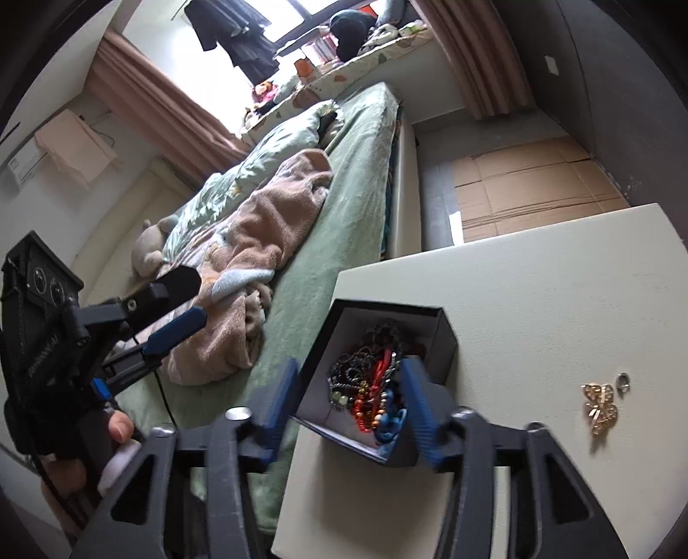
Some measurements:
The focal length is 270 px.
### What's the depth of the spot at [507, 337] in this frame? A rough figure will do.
around 7 in

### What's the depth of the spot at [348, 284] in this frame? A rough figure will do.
around 13 in

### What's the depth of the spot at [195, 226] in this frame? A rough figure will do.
around 41 in

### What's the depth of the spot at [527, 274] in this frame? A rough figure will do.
around 8 in

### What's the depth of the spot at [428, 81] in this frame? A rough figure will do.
around 43 in

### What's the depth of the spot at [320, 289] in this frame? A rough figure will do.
around 14 in

